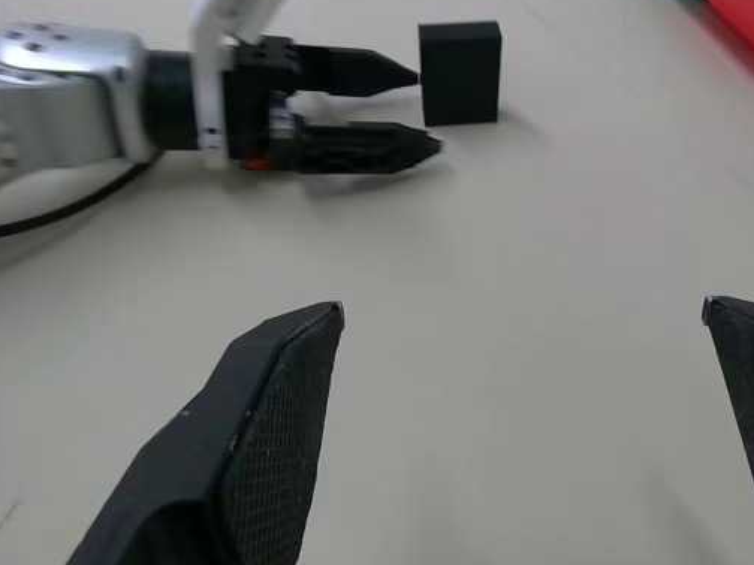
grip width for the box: 44 mm
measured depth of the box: 325 mm
